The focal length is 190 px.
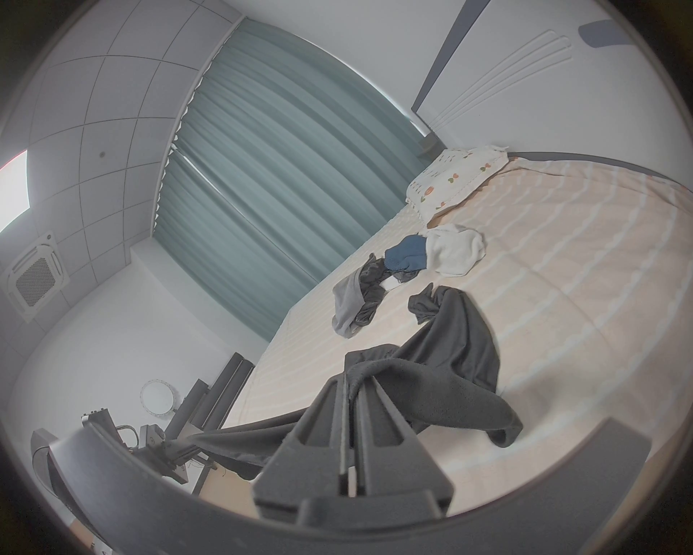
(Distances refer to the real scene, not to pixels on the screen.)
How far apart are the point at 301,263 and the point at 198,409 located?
2.247m

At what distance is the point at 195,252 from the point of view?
2.183 m

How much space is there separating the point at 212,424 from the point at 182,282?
2062 millimetres

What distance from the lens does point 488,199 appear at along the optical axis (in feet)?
1.555

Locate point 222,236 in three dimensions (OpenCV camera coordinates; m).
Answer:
(-1.491, -0.491, 1.971)

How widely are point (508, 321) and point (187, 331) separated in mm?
3423

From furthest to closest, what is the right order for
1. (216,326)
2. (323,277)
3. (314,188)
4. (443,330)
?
1. (216,326)
2. (323,277)
3. (314,188)
4. (443,330)

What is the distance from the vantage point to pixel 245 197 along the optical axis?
5.500 ft

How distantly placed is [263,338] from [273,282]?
1276 mm

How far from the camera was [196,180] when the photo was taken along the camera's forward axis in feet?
5.359

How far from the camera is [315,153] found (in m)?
1.394

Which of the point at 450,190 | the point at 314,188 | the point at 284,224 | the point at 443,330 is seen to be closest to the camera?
the point at 443,330

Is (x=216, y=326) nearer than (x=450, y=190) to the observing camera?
No

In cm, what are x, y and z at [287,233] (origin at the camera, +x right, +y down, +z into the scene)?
(-59.7, -44.7, 182.1)

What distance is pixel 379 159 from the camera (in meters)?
1.352

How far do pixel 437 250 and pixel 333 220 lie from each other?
1.398m

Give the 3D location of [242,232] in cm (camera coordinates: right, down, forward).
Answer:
(-115.9, -50.5, 189.6)

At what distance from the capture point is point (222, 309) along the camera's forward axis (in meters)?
2.624

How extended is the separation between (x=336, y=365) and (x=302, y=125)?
1739 mm

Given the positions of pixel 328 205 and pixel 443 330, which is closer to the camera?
pixel 443 330

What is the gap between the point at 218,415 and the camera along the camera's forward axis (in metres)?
1.723

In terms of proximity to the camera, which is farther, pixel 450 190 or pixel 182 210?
pixel 182 210

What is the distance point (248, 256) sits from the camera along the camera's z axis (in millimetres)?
2052
